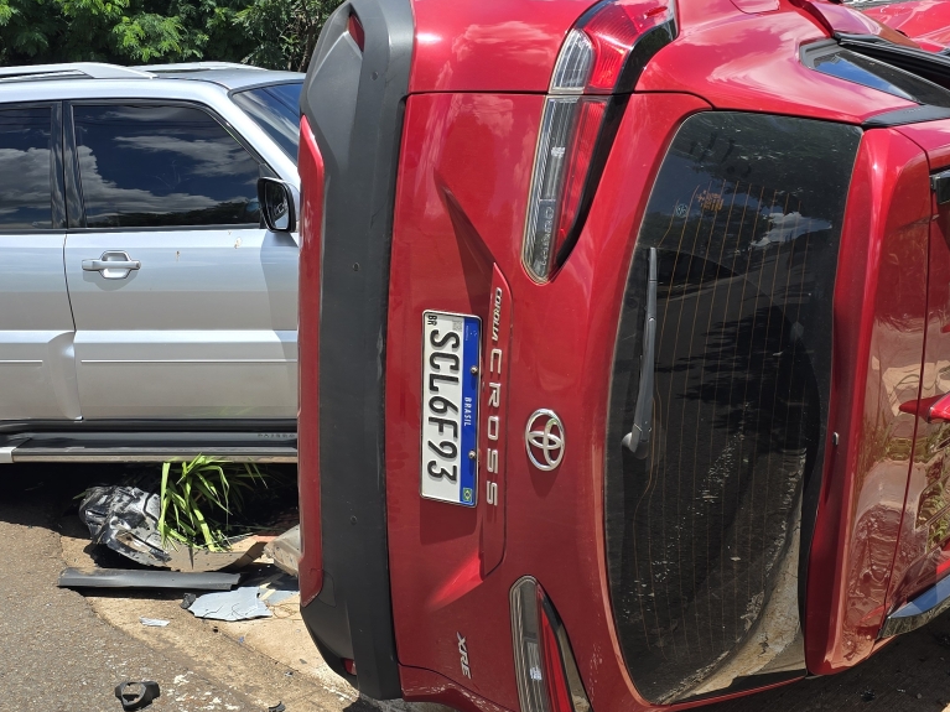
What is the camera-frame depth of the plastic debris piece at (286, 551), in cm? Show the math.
Opposite edges: (295, 525), (295, 577)
Physical size across the view ~ 21.0 cm
Apparent size = 577 - 525 = 52 px
Focal length ~ 1240 px
Depth = focal length * physical size / apparent size = 1240 * 21.0 / 52 = 500.8 cm
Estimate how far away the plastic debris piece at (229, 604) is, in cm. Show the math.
Opposite edges: (189, 611), (262, 601)
Physical size across the view ~ 29.4 cm
Apparent size = sqrt((262 - 189)**2 + (611 - 601)**2) = 74 px
Depth = focal length * physical size / apparent size = 1240 * 29.4 / 74 = 492.6 cm
